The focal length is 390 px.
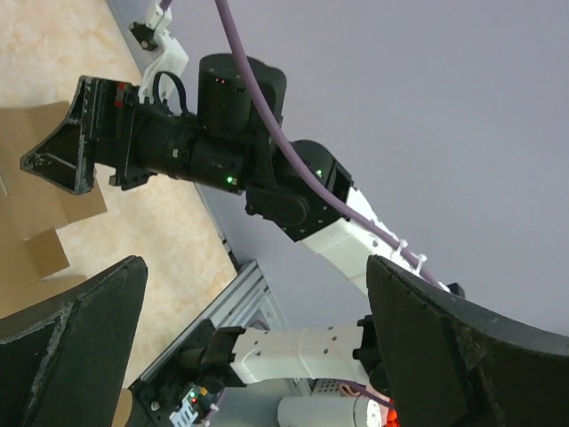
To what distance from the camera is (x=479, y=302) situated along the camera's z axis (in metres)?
0.746

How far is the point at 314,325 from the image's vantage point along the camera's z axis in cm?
92.2

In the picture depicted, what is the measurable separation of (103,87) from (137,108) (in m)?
0.032

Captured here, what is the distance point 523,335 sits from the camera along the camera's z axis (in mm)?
78

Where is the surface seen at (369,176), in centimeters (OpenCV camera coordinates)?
(15.6, -6.9, 73.2)

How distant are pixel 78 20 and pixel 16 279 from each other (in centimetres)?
46.6

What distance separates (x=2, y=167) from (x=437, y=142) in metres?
0.662

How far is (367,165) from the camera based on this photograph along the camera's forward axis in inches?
28.50

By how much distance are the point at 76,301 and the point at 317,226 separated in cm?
26.3

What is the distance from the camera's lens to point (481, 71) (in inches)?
23.87

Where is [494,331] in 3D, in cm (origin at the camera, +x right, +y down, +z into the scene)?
(4.2, 2.4, 8.1)

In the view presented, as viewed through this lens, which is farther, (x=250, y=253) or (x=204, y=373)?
(x=250, y=253)

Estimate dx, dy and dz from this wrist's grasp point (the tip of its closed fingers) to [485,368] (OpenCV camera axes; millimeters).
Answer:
(50, 10, -74)

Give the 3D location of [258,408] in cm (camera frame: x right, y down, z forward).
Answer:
(-5.6, 40.3, 78.8)

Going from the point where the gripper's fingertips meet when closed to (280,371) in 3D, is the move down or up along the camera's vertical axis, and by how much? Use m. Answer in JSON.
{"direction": "down", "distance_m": 0.195}

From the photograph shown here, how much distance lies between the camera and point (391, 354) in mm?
123

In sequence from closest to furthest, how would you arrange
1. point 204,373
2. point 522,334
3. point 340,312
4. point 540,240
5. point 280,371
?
point 522,334
point 280,371
point 204,373
point 540,240
point 340,312

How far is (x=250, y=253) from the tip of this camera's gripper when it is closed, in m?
0.770

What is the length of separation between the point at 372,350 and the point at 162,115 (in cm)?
34.1

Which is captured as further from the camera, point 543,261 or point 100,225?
point 543,261

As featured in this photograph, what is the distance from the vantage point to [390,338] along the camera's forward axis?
0.403 ft

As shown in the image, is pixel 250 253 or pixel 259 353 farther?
pixel 250 253

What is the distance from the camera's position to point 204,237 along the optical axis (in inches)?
31.12

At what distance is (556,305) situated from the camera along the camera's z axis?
697 millimetres

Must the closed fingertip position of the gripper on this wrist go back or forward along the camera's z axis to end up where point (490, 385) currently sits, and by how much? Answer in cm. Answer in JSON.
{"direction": "back", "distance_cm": 7.5}

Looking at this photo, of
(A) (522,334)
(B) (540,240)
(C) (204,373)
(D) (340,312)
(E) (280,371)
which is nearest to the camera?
(A) (522,334)

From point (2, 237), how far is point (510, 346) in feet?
1.828
